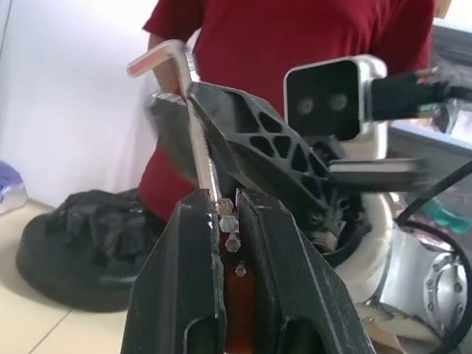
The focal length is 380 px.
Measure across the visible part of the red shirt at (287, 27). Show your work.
Real span ≈ 49.9 cm
Edges: (144, 27), (431, 27)
Span in the image = 431 − 144 = 287 px
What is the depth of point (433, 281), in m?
0.203
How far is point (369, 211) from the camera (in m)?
0.164
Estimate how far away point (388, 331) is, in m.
0.211
